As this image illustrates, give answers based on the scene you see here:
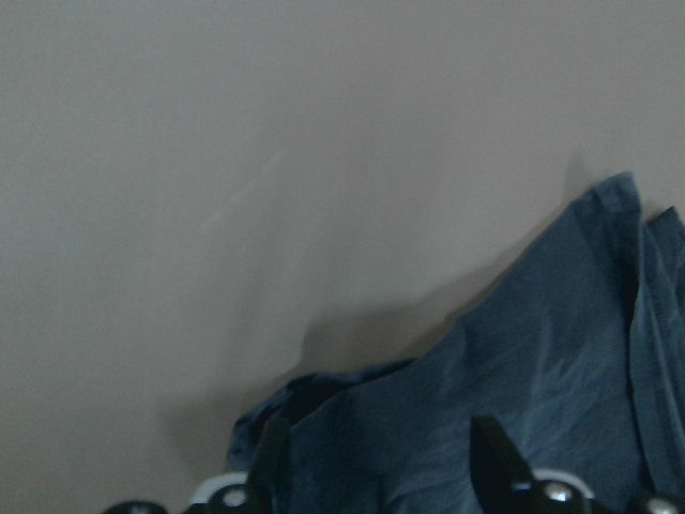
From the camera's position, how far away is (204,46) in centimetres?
21.1

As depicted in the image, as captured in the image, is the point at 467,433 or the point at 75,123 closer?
the point at 75,123

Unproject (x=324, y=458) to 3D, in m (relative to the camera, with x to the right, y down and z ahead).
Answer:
(-0.008, 0.091, 0.228)

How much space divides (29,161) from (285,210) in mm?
100

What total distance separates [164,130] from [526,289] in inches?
8.16

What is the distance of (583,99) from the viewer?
33.2 centimetres

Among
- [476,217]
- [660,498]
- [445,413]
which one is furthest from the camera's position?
[476,217]

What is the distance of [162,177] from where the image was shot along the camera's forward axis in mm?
199

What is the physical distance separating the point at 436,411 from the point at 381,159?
0.127 meters

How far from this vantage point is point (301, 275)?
0.748 ft

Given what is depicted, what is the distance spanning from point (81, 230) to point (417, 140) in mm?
165

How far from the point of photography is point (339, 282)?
0.237 m

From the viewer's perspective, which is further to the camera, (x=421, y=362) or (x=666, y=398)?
(x=666, y=398)

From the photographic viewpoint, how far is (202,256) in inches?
8.17

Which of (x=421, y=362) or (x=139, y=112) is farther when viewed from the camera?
(x=421, y=362)

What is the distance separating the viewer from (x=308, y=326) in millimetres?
228

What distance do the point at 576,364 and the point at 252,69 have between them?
236 millimetres

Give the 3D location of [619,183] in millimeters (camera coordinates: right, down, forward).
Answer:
(188, -52, 338)

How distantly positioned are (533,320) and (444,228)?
0.073 m

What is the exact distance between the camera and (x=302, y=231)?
0.753 ft

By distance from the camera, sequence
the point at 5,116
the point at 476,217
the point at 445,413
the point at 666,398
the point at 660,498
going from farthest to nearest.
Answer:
the point at 666,398 → the point at 476,217 → the point at 445,413 → the point at 5,116 → the point at 660,498

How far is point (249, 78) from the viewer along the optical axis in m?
0.219

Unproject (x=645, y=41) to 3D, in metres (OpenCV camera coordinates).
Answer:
(0.230, -0.166, 0.377)
